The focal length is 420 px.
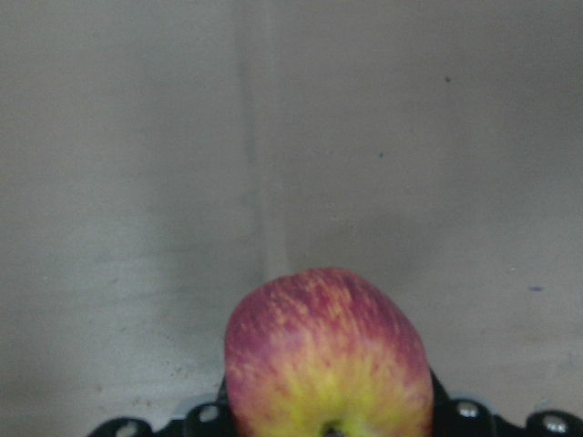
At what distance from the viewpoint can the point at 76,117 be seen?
20.5 cm

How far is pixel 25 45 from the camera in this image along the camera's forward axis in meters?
0.20

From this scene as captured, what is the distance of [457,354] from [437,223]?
68mm

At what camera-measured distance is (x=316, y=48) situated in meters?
0.20

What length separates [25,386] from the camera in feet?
0.70

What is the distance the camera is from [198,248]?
20.9 cm

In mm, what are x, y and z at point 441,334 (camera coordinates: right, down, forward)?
(75, 58, 215)

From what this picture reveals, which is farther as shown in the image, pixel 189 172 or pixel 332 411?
pixel 189 172

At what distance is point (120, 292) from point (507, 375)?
20.1cm

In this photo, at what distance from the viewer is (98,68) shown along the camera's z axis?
0.20 meters

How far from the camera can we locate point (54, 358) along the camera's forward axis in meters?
0.21

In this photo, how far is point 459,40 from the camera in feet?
0.67

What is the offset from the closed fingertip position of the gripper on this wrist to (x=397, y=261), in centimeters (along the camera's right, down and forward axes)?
(4.0, -3.7, 5.1)

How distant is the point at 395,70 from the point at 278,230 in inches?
3.82

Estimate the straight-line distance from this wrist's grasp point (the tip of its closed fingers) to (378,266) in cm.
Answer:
6.9

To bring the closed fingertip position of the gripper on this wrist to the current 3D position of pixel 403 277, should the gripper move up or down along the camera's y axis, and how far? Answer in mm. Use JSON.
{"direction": "up", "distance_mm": 29}

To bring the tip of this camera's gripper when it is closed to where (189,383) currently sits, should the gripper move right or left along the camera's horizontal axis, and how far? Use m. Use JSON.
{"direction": "left", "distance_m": 0.065}

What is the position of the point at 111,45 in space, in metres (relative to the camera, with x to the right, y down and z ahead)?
(-0.087, -0.084, 0.203)

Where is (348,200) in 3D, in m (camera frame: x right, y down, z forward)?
(0.028, -0.010, 0.209)

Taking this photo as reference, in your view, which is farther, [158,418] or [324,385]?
[158,418]

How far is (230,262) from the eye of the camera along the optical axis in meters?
0.21

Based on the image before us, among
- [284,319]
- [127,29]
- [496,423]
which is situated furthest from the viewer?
[127,29]

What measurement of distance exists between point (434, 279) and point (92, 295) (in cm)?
17.2

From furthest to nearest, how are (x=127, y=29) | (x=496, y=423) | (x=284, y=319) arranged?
(x=127, y=29) > (x=284, y=319) > (x=496, y=423)

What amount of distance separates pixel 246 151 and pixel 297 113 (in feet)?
0.10

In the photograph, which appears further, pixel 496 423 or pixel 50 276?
pixel 50 276

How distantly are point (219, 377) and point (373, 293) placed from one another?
0.363ft
